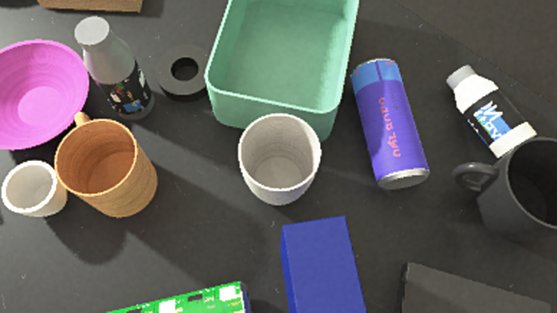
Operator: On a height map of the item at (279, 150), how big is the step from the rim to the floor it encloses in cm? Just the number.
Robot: 8.7
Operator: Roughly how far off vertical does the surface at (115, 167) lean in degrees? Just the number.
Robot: 90
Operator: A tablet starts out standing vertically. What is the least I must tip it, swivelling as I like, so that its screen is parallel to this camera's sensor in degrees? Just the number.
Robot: 70
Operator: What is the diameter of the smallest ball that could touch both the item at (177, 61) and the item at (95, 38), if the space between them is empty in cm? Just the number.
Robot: 1.1
